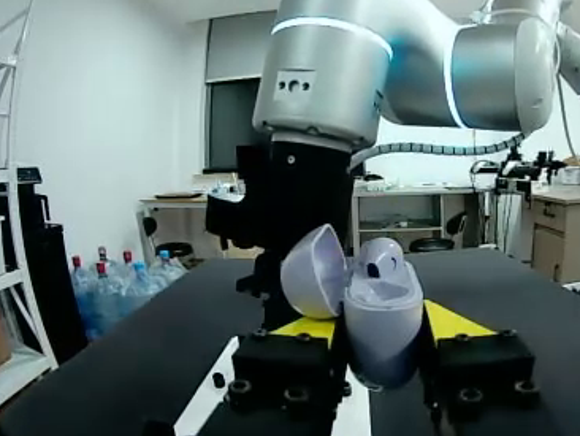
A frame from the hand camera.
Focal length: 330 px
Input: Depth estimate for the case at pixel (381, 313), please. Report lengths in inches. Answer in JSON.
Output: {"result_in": 3.8}
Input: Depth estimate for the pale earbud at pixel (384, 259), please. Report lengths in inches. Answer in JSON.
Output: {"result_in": 4.3}
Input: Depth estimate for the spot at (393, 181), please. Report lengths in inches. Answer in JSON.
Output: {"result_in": 108.1}
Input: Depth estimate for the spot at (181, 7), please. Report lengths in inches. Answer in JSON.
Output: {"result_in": 104.2}
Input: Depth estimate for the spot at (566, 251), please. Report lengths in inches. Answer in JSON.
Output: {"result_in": 51.7}
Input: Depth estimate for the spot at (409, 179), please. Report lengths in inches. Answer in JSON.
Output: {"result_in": 111.1}
